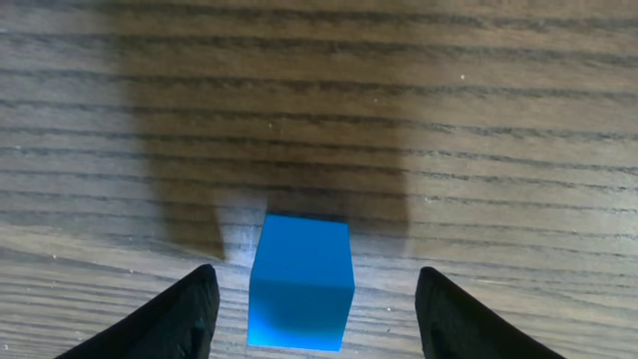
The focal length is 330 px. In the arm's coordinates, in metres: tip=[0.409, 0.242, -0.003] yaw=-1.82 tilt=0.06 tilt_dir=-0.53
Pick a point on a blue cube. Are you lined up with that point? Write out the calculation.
Blue cube: pixel (301, 284)
Going straight down, the gripper lands at: (318, 283)
Gap right in the image ≈ -0.005 m
Gap up in the image ≈ 0.014 m
Image right, in the arm's axes = (cos(yaw), sin(yaw)) = (cos(-1.82), sin(-1.82)) = (-0.247, -0.969)
Image up, in the arm's axes = (-sin(yaw), cos(yaw)) = (0.969, -0.247)
Move = gap right × image right + gap up × image up = -0.005 × (-0.247, -0.969) + 0.014 × (0.969, -0.247) = (0.015, 0.001) m
Target = tip + move = (0.409, 0.242) + (0.015, 0.001) = (0.424, 0.243) m
Distance to move = √(0.015² + 0.001²) = 0.015 m
Lined up (within 0.02 m)? 0.015 < 0.02, so yes
